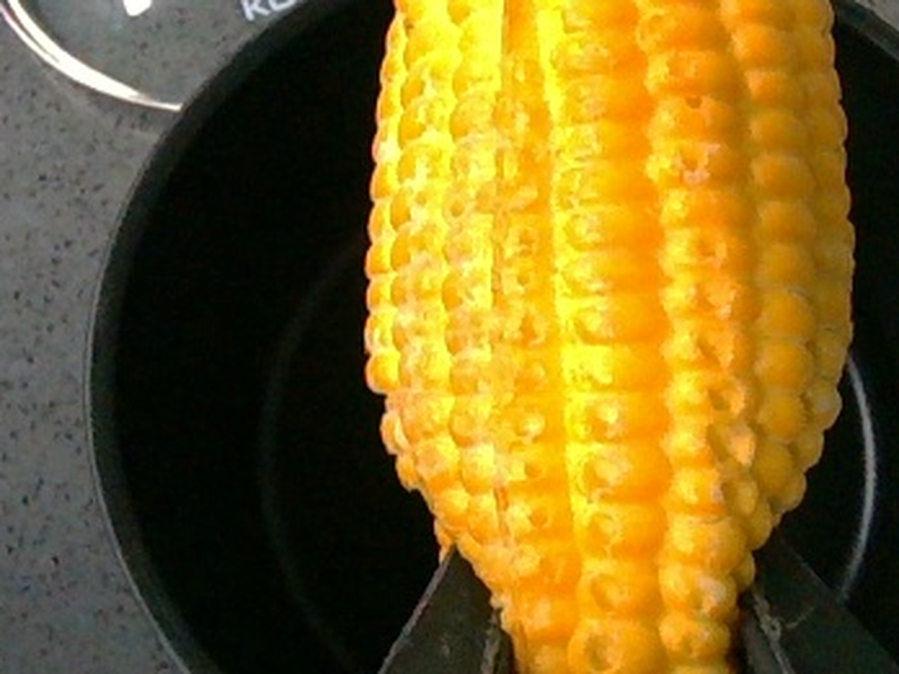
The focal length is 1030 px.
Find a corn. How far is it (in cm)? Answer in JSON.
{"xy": [608, 331], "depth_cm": 8.1}
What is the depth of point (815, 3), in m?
0.098
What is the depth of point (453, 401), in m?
0.087
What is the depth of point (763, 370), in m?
0.083
